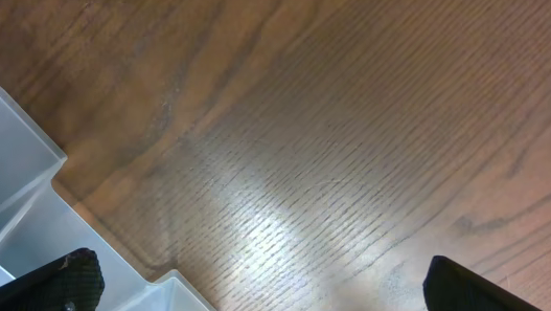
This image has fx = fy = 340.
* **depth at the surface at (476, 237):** 0.269 m
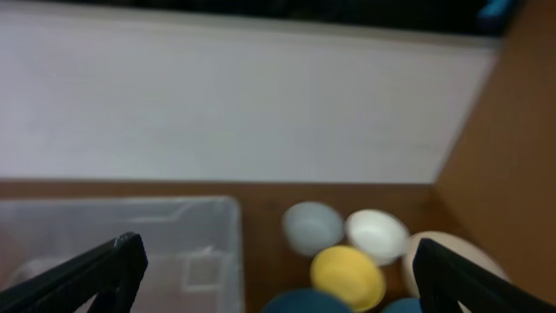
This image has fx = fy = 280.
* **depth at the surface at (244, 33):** 0.540 m
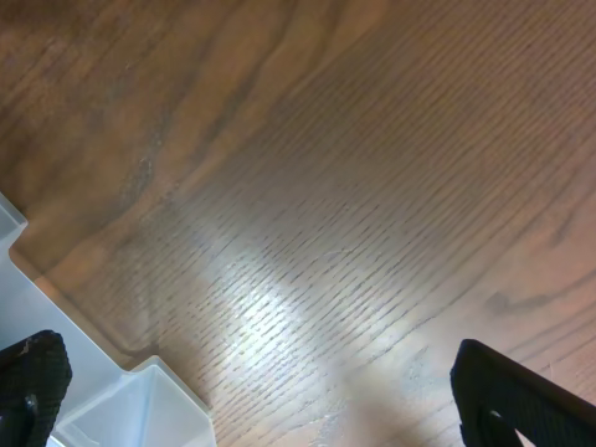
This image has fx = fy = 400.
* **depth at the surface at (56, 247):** 0.197 m
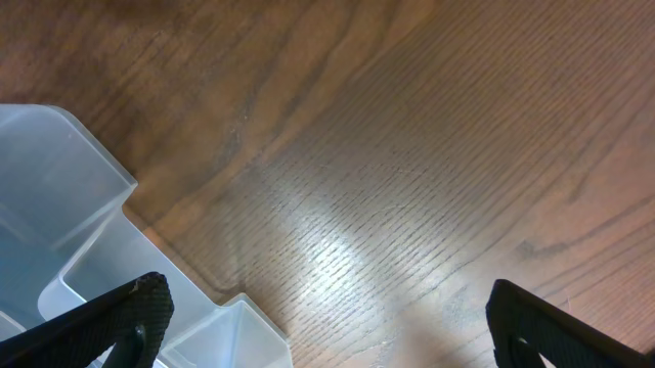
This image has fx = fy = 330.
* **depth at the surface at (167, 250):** 0.220 m
